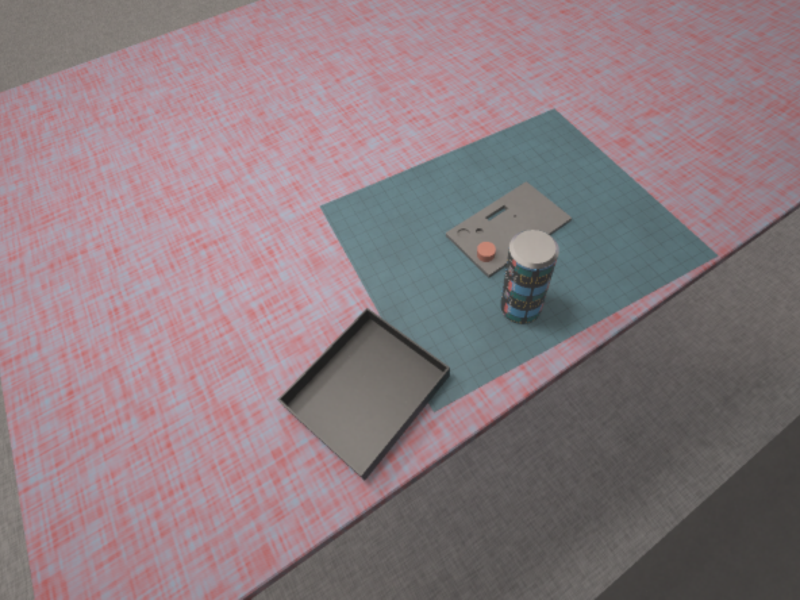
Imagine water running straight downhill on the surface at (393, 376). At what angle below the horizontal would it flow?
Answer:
Around 0 degrees.
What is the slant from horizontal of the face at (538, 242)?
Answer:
Around 0 degrees.
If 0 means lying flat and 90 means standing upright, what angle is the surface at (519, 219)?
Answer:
Around 0 degrees.
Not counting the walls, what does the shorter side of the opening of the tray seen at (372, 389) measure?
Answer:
Around 128 millimeters.
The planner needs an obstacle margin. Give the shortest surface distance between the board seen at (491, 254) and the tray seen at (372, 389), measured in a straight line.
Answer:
Around 144 millimeters.
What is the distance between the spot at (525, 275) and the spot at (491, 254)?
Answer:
Around 135 millimeters.
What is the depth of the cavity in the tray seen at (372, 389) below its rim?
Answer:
Around 25 millimeters.
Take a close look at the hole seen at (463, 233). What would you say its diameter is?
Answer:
Around 18 millimeters.
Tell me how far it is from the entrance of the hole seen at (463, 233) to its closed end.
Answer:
Around 4 millimeters.
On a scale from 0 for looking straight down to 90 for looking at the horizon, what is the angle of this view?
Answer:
Around 31 degrees.
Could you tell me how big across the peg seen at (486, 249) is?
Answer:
Around 25 millimeters.
